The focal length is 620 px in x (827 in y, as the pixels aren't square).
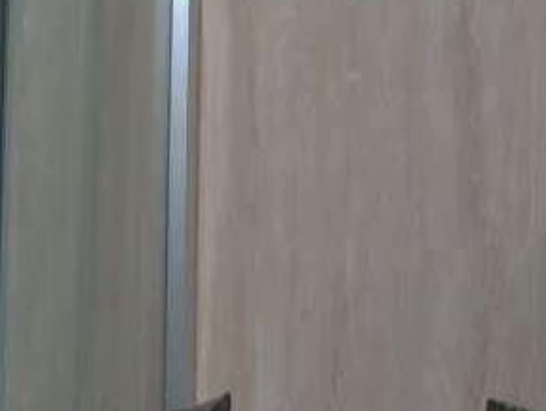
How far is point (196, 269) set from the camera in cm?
79.1

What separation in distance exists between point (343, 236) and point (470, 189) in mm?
167

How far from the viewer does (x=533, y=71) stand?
0.758 metres

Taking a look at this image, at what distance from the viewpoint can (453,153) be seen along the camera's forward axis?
30.11 inches

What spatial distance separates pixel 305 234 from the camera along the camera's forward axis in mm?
792

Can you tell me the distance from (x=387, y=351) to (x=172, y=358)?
261 millimetres

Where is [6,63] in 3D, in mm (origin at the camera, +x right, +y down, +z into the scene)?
(-181, -72, 446)

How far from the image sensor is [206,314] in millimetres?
792

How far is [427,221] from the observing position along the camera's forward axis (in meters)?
0.761

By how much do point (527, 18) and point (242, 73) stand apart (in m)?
0.377

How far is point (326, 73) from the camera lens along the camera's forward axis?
2.673 ft

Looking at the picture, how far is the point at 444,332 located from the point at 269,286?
226 millimetres

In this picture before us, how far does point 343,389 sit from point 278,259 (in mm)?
148

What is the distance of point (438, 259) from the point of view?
0.752 meters

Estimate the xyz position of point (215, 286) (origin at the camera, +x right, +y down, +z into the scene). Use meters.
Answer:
(-0.070, 0.079, 0.795)

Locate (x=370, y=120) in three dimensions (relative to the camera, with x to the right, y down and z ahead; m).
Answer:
(0.127, -0.081, 0.794)

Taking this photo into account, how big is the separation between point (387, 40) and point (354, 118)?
9.0cm

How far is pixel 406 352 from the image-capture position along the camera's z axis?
2.448 feet
